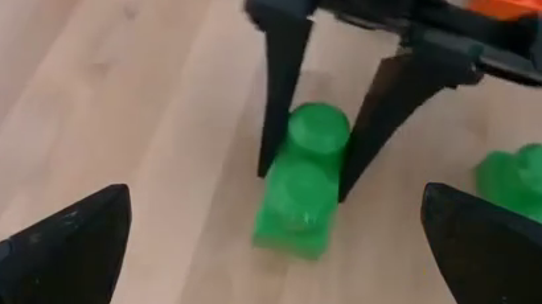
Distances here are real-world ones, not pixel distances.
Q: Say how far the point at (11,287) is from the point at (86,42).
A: Approx. 9.9 in
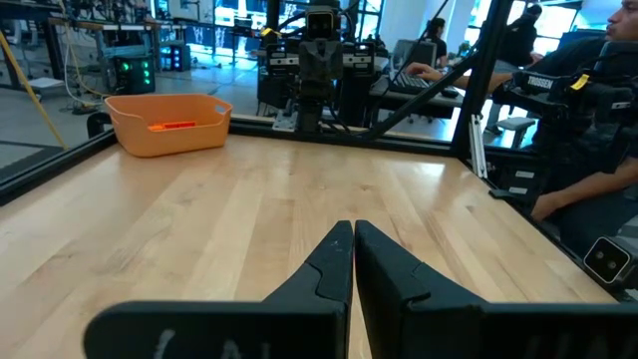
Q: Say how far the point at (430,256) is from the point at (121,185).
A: Approx. 17.1 in
